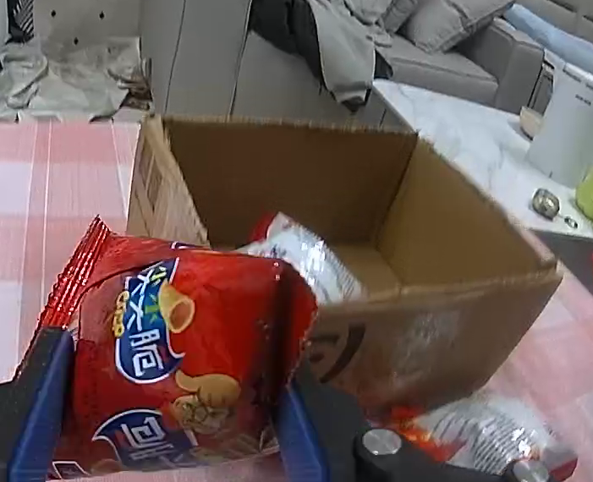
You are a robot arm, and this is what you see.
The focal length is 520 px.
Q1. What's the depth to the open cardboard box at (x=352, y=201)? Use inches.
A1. Around 14.7 inches.

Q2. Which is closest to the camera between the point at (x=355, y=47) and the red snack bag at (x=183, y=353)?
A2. The red snack bag at (x=183, y=353) is closer to the camera.

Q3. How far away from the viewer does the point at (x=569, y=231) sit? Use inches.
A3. About 32.4 inches.

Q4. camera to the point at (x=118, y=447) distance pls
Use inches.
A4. It's about 4.0 inches away.

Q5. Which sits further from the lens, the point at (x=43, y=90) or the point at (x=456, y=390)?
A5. It's the point at (x=43, y=90).

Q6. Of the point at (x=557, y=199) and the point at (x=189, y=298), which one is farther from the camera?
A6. The point at (x=557, y=199) is further.

